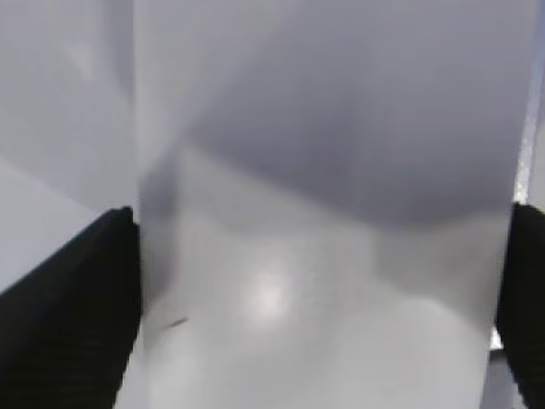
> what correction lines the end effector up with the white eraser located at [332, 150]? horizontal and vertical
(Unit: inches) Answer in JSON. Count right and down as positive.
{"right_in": 0, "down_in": -1}
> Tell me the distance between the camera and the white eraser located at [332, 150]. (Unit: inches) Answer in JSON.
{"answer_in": 4}
